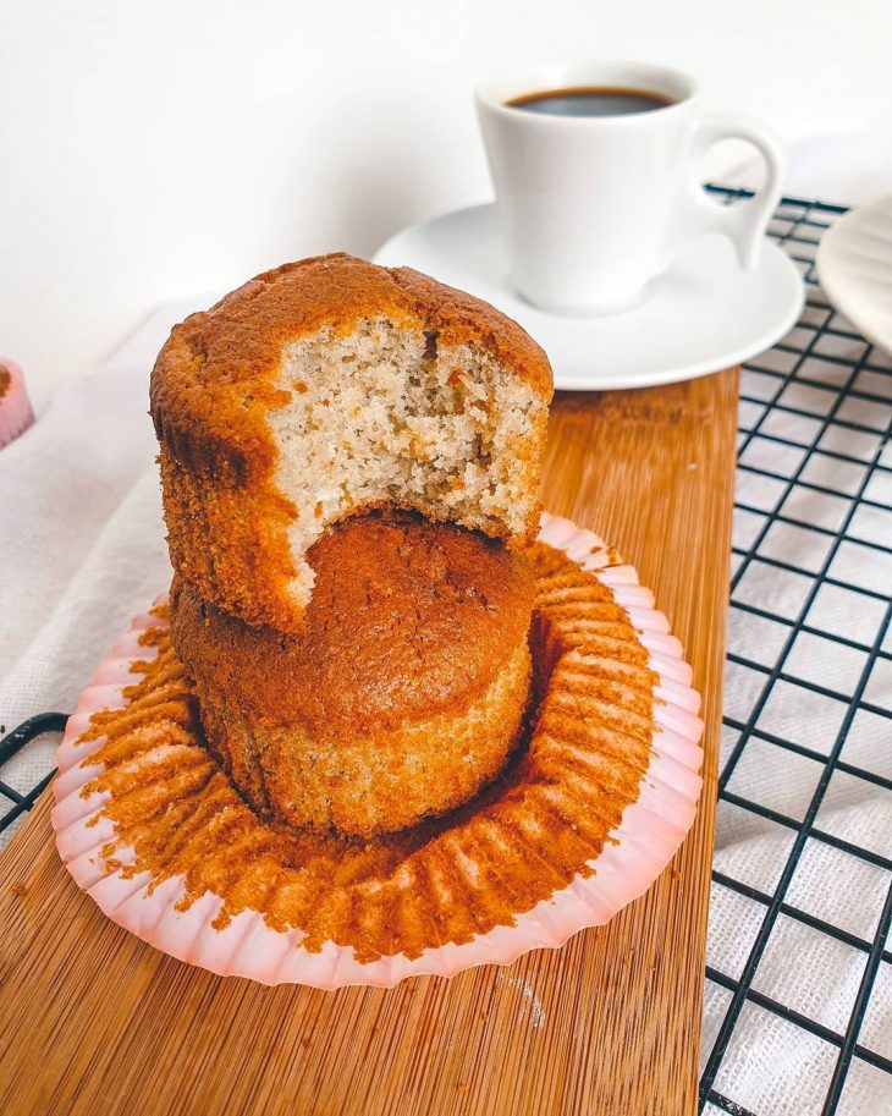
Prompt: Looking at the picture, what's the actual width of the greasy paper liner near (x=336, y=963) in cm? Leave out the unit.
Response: 11.1

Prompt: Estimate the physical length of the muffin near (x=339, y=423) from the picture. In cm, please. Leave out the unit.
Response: 7.0

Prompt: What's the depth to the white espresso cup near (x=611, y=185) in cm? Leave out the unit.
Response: 39.4

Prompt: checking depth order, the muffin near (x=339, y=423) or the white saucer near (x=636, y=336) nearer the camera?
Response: muffin

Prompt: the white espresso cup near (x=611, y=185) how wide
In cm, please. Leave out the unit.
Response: 6.7

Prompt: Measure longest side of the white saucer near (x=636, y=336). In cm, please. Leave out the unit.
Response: 11.8

